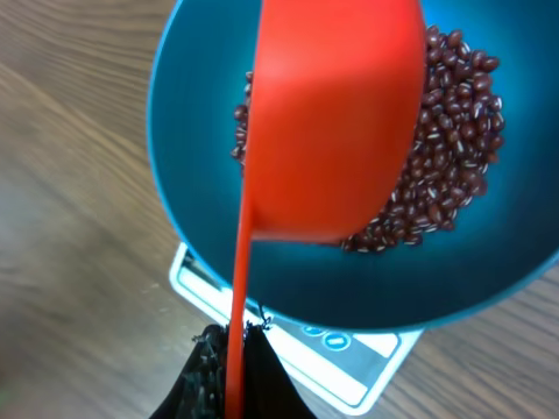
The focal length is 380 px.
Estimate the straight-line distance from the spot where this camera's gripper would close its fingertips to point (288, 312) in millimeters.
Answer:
51

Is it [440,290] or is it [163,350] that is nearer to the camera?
[440,290]

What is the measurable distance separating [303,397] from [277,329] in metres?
0.051

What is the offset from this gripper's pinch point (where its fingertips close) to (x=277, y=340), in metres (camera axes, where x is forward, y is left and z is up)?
(0.141, -0.008, -0.047)

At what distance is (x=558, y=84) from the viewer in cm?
14.4

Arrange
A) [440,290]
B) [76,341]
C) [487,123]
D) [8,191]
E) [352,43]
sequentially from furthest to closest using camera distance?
[8,191], [76,341], [487,123], [440,290], [352,43]

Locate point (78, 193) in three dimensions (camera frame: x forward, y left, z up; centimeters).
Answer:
(30.9, 17.3, 1.4)

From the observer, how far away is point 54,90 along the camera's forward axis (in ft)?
1.042

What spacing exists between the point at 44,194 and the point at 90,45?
0.138m

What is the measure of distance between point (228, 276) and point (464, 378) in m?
0.152

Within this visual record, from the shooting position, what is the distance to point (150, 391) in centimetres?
28.6

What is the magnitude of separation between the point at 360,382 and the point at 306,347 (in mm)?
35

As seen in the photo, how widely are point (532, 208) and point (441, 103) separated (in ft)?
0.201

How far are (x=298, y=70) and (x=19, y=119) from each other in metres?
0.357

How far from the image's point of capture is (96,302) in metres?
0.304

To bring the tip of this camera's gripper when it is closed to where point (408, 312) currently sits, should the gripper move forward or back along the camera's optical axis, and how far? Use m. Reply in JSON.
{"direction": "forward", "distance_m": 0.043}

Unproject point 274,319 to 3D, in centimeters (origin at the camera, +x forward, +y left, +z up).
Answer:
(23.5, 0.4, -6.8)

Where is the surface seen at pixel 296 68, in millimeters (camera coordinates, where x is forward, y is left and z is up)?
(87, -4, 32)

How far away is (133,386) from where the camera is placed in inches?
11.50

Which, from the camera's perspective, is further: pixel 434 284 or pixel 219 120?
pixel 219 120

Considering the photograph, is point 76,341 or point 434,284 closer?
point 434,284

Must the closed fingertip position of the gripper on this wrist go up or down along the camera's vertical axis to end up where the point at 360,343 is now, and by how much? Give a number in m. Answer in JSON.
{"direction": "down", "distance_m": 0.040}

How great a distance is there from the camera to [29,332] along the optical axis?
1.086 ft

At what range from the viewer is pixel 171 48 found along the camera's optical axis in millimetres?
163

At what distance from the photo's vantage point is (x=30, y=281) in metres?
0.330

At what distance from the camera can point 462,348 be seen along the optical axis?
0.714 feet

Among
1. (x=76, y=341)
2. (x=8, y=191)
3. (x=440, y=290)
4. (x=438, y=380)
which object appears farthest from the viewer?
(x=8, y=191)
